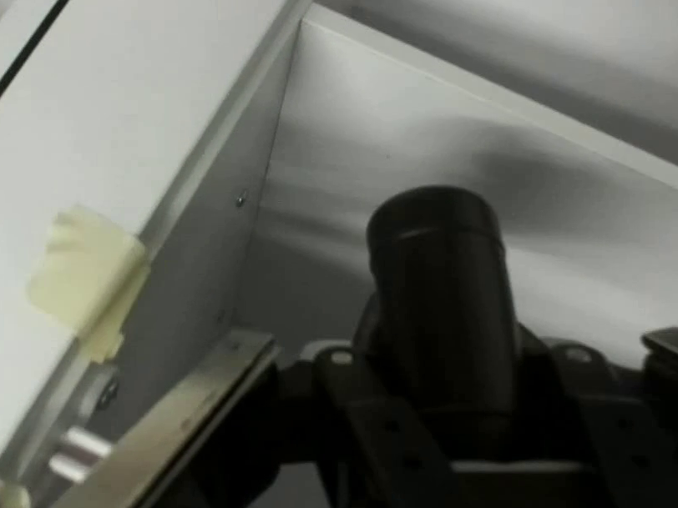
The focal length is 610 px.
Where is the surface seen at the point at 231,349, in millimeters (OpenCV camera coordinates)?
(-22, 20, 125)

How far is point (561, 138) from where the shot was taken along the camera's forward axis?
0.635ft

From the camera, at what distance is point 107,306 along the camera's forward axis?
0.135 m

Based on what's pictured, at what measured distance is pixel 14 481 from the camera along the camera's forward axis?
0.382 ft

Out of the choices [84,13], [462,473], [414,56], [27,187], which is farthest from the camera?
[414,56]

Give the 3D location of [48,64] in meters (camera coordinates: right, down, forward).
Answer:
(-0.075, -0.049, 0.157)

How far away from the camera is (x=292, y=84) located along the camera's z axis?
21.8 centimetres

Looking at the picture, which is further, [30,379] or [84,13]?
[84,13]

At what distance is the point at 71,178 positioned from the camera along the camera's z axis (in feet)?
0.467

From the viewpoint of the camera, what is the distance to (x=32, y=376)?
119mm

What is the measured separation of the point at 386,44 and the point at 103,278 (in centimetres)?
11.8

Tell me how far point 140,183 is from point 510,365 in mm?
95

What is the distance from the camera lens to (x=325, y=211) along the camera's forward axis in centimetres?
26.7

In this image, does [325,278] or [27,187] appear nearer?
[27,187]

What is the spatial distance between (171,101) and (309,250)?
0.144m

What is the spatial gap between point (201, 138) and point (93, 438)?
78mm

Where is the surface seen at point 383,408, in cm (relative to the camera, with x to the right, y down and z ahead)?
(0.7, 2.6, 10.1)

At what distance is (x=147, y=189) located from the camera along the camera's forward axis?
0.482ft

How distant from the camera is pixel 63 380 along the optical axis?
126mm

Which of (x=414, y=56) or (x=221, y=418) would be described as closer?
(x=221, y=418)

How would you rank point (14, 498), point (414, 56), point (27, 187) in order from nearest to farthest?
point (14, 498) < point (27, 187) < point (414, 56)

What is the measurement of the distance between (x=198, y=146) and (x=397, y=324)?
71mm

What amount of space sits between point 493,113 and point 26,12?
0.452 feet
